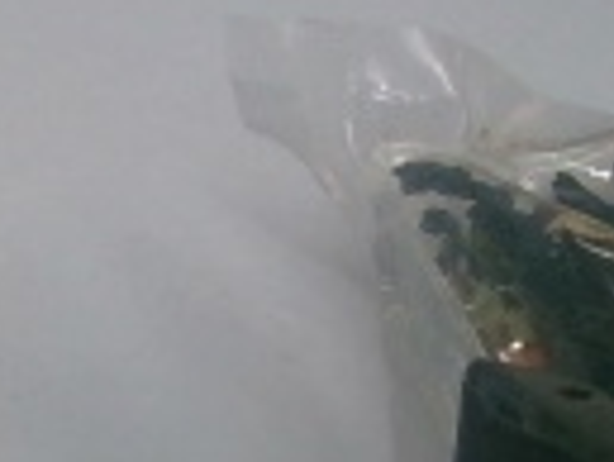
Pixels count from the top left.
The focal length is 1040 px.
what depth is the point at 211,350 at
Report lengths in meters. 0.161 m
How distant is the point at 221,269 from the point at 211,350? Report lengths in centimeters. 1.7 cm
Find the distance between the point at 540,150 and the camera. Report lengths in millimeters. 180 mm
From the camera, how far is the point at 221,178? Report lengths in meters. 0.186 m
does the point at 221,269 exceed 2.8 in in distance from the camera Yes
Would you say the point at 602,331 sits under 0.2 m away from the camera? Yes
